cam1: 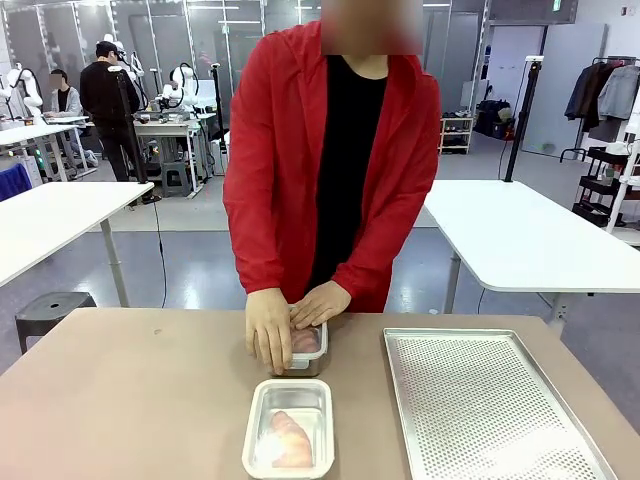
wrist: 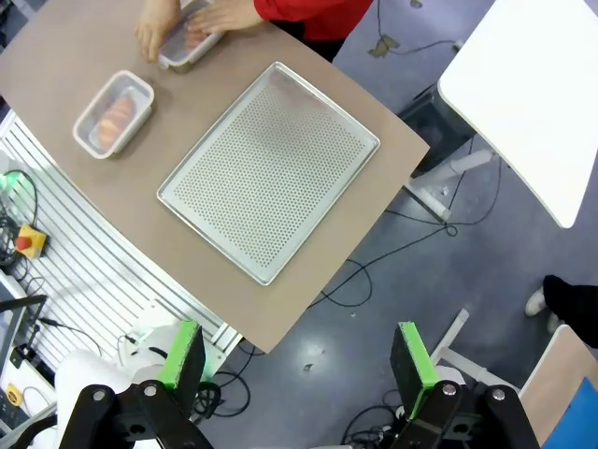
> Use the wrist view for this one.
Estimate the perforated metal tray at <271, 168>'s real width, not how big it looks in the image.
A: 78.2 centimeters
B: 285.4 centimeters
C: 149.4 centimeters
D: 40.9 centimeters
D
